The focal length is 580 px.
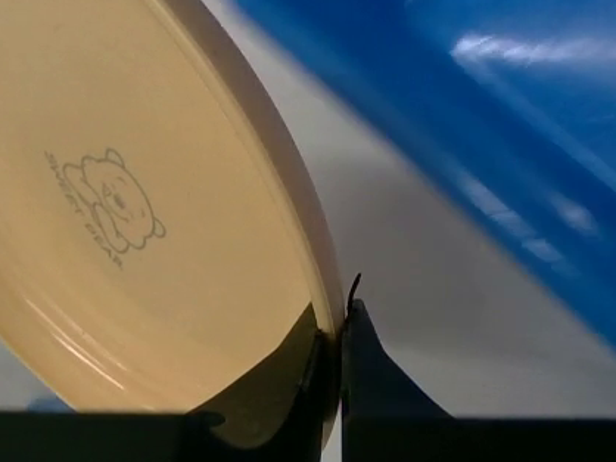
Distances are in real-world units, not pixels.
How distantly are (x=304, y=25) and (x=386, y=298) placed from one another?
0.595 ft

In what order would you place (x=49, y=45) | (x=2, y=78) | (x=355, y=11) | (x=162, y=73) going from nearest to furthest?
(x=162, y=73)
(x=49, y=45)
(x=2, y=78)
(x=355, y=11)

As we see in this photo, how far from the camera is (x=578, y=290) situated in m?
0.181

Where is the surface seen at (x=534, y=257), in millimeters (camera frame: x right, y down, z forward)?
(76, 9, 188)

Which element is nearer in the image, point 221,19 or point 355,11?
point 355,11

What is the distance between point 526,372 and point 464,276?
6.3cm

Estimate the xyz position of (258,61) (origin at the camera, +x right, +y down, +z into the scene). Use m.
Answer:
(-0.032, -0.114, 0.396)

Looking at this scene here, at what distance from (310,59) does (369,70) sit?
2.3 cm

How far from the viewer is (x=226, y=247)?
16.0 centimetres

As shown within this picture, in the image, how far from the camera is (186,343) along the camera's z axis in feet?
0.651

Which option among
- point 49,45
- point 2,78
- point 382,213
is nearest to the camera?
point 49,45

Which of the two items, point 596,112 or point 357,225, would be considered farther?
point 357,225

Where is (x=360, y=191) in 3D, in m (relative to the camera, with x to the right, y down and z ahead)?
(0.033, -0.025, 0.360)

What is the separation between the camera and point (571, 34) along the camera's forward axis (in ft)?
0.932

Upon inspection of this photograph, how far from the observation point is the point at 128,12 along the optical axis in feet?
0.439

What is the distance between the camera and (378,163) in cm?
35.2

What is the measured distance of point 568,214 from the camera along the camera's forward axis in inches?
7.39

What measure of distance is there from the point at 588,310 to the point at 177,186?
0.134m

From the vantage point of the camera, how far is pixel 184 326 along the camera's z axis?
0.641 ft

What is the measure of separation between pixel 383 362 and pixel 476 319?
241mm

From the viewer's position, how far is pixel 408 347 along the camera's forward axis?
348mm

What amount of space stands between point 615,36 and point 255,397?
0.274 metres

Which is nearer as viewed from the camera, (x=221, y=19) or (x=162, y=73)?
(x=162, y=73)
